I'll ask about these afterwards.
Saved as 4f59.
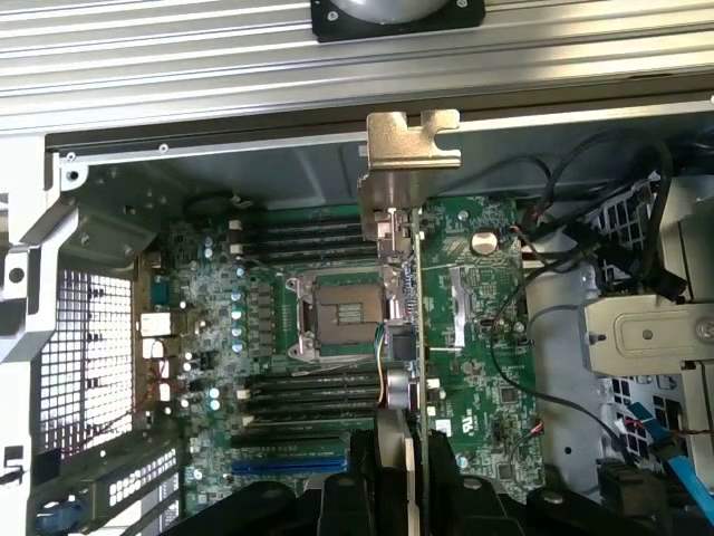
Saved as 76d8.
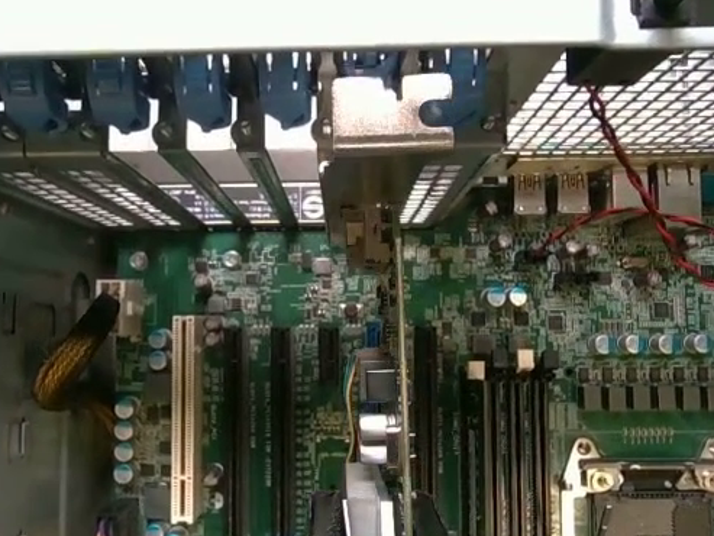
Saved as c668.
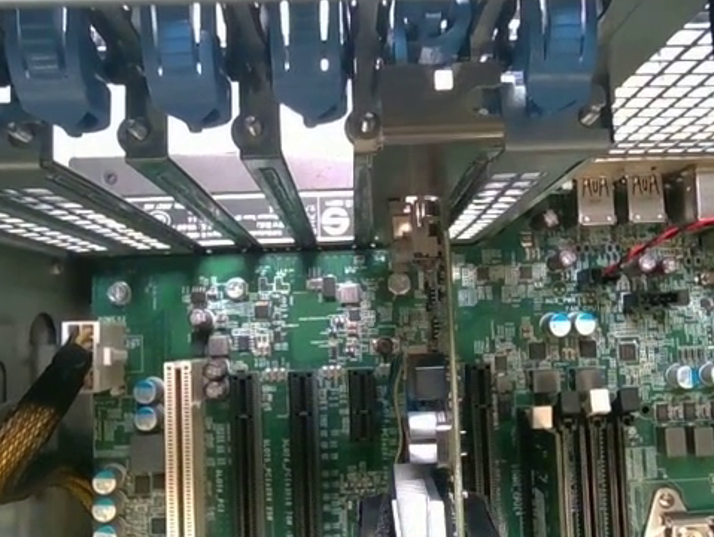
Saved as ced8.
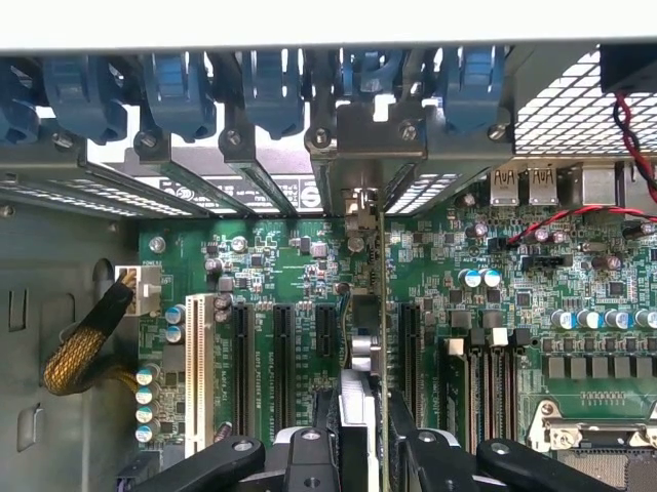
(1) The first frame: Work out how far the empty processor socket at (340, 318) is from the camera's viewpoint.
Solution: The camera is 36 cm from the empty processor socket at (340, 318).
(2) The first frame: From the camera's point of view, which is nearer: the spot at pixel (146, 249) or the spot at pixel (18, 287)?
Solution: The spot at pixel (18, 287) is closest.
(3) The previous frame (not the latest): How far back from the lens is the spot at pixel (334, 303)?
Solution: About 21 cm.
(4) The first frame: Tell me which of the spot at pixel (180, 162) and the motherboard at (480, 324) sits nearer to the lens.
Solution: The spot at pixel (180, 162) is closest.
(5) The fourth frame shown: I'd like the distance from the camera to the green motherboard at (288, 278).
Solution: I'd estimate 20 cm.
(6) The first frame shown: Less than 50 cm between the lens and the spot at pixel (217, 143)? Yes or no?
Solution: Yes
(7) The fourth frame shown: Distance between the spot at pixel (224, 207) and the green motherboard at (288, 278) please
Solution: Approximately 5 cm.
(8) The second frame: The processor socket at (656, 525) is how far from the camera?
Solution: It's roughly 24 cm from the lens.
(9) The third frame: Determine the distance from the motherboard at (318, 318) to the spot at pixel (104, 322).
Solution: It comes to 7 cm.
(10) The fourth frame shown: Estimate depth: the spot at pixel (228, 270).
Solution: The spot at pixel (228, 270) sits about 20 cm away.
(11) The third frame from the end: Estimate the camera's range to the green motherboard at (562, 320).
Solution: Close to 25 cm.
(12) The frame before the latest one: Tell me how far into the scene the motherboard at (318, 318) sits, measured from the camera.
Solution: Estimated at 21 cm.
